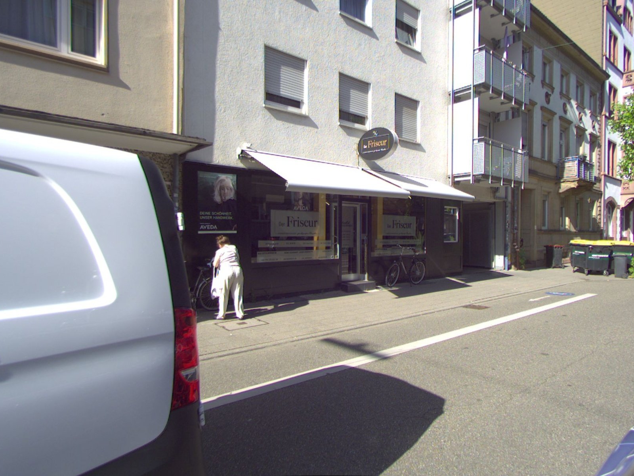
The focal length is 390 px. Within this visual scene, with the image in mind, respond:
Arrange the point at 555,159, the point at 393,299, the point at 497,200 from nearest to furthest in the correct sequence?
1. the point at 393,299
2. the point at 497,200
3. the point at 555,159

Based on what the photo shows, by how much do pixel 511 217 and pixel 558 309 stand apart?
8.97 meters

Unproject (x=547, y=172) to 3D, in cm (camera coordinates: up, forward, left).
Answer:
(298, 1826, -1087)

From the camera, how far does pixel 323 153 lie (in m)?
9.86

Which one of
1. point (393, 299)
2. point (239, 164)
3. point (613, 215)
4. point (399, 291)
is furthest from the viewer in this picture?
point (613, 215)

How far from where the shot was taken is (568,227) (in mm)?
20456

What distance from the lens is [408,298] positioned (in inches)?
373

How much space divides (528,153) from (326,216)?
11.8 m

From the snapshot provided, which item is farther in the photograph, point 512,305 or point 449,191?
point 449,191

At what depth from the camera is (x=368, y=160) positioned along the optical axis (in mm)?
10845

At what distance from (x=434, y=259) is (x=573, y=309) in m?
4.97

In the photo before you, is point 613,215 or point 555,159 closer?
point 555,159

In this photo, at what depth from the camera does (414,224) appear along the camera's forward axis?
12.2 metres

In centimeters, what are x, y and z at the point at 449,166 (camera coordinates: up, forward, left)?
(234, 1330, -455)

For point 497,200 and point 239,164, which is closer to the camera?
point 239,164

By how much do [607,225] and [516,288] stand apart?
58.7ft

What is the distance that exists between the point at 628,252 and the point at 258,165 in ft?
48.1

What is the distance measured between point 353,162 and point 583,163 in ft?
47.9

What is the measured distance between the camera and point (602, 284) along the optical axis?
12238 mm

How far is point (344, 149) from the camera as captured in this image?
1032cm

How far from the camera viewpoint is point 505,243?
15982mm

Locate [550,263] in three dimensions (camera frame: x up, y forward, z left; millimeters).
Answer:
(-1135, 17936, -10821)

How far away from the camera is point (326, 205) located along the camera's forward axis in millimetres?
10024
